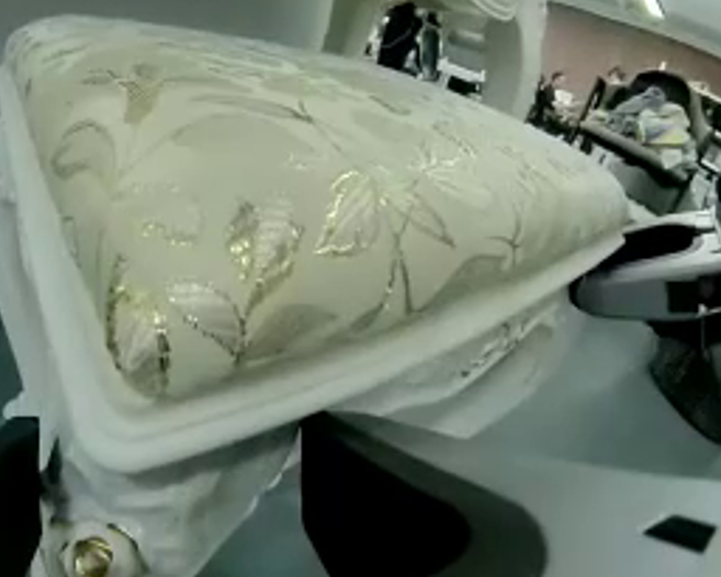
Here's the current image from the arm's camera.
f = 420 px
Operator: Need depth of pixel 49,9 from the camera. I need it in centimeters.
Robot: Roughly 41.0 cm
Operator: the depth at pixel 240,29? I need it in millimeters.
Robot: Roughly 657 mm
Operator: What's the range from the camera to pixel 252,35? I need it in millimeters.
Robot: Roughly 679 mm
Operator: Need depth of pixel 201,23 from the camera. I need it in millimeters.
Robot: Roughly 599 mm
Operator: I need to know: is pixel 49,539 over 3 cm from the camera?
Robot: Yes
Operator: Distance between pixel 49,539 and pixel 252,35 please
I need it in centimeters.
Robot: Roughly 80.5 cm
